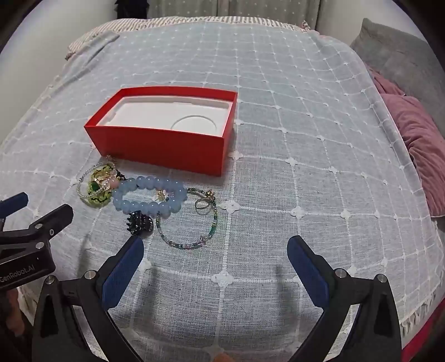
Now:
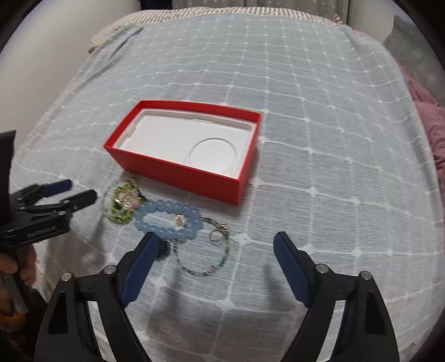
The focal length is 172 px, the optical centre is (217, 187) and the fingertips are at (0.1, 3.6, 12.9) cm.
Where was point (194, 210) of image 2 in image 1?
[177, 182]
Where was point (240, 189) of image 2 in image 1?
[224, 155]
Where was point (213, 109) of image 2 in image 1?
[191, 91]
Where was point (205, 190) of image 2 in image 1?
[189, 159]
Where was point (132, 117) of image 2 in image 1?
[112, 104]
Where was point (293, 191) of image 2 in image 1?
[273, 161]
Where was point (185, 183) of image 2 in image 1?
[168, 154]
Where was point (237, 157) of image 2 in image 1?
[217, 129]
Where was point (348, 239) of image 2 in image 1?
[335, 202]
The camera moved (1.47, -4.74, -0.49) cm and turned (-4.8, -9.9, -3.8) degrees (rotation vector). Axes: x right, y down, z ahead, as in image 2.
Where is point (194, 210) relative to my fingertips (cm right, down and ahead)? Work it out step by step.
Same point in image 1: (177, 182)
Lens distortion: small
Corrected for the turn = (177, 182) rotated by (4.8, 9.9, 3.8) degrees = (208, 166)
Shift in y = 166 - 210 = -44 px
Pixels from centre = 166 - 187 = -21 px
Depth = (focal length × move down - pixels from centre × move ahead) / shift = (172 × (-4.74) - (-21) × (-0.49)) / (-44) = (-815.28 - 10.29) / (-44) = -825.57 / (-44) = 18.8 cm
Right of the camera = (x - centre x) × depth / focal length = (194 - 217) × 18.8 / 172 = -2.5 cm
Down from the camera = (y - centre y) × depth / focal length = (210 - 187) × 18.8 / 172 = 2.5 cm
Offset = (right, down, depth) - fingertips = (-2.5, 2.5, 18.8) - (0.1, 3.6, 12.9) = (-2.6, -1.1, 5.9) cm
If I closed now, would that point be between the fingertips? no
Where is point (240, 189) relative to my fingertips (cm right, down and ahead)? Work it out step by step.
Same point in image 1: (224, 155)
Lens distortion: small
Corrected for the turn = (224, 155) rotated by (4.8, 9.9, 3.8) degrees = (257, 140)
Shift in y = 140 - 189 = -49 px
Pixels from centre = 140 - 187 = -47 px
Depth = (focal length × move down - pixels from centre × move ahead) / shift = (172 × (-4.74) - (-47) × (-0.49)) / (-49) = (-815.28 - 23.03) / (-49) = -838.31 / (-49) = 17.1 cm
Right of the camera = (x - centre x) × depth / focal length = (240 - 217) × 17.1 / 172 = 2.3 cm
Down from the camera = (y - centre y) × depth / focal length = (189 - 187) × 17.1 / 172 = 0.2 cm
Offset = (right, down, depth) - fingertips = (2.3, 0.2, 17.1) - (0.1, 3.6, 12.9) = (2.2, -3.4, 4.2) cm
If I closed now, would that point be between the fingertips? no
